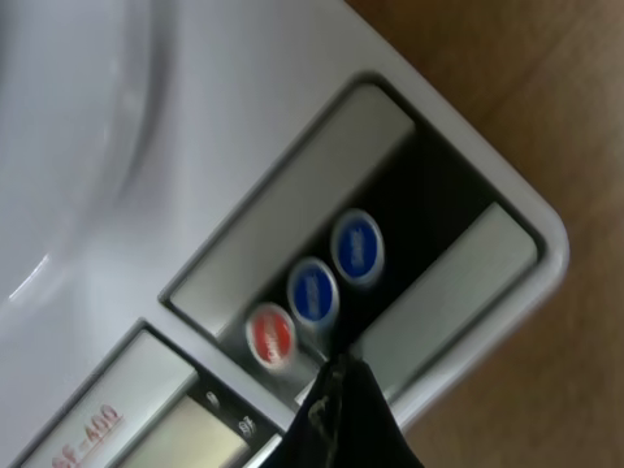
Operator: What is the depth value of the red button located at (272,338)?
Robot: Approx. 9.7 centimeters
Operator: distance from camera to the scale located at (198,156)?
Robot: Approx. 9.2 centimeters
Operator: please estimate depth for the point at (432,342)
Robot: Approx. 9.3 centimeters
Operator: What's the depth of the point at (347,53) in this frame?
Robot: Approx. 8.4 centimeters
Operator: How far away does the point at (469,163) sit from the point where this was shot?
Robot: Approx. 8.5 centimeters
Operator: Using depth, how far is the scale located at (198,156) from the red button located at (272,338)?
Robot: Approx. 4.3 centimeters
